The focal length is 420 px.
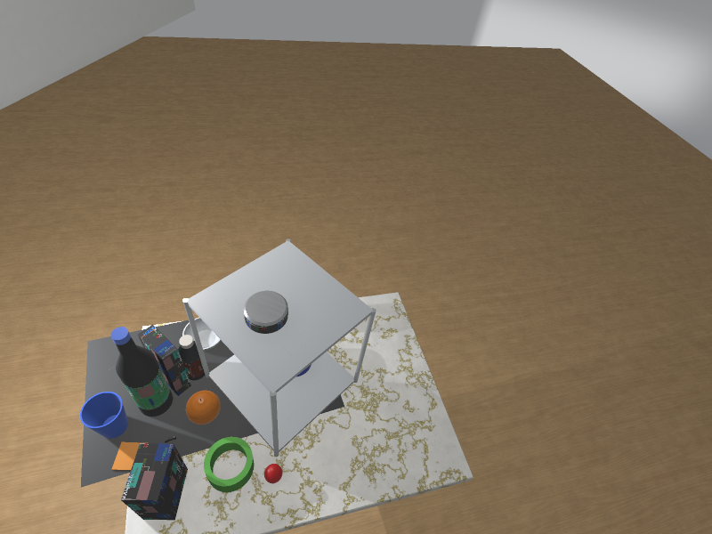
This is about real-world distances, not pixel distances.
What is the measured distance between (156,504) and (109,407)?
0.984 ft

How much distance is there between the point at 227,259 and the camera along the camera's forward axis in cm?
242.6

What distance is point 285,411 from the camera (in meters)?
1.026

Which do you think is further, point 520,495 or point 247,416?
point 520,495

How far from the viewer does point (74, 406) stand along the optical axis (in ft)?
5.824

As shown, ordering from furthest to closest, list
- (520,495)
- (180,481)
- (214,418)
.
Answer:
(520,495) → (214,418) → (180,481)

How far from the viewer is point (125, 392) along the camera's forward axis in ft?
3.349

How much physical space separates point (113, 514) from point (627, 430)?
7.397 feet

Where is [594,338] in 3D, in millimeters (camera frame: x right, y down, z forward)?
(1346, 405, 2361)

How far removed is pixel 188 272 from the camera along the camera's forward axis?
7.631 ft

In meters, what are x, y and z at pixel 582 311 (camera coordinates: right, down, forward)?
(1.351, 0.263, 2.490)

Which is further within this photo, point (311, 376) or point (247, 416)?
point (311, 376)

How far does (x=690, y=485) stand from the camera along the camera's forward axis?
186.6 centimetres

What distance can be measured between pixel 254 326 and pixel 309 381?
35.6 cm

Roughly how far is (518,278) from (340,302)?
2021 mm

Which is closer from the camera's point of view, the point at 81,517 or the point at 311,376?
the point at 311,376

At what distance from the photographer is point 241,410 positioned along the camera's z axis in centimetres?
101.4

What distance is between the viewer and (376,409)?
106.8 centimetres

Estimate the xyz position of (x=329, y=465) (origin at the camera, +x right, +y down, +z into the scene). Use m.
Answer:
(-0.061, 0.458, 0.966)

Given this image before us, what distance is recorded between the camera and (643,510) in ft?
5.810

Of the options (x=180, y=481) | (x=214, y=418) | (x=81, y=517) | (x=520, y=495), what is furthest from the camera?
(x=520, y=495)

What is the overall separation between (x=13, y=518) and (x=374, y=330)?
1.486 m

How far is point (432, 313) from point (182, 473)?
1.665 meters
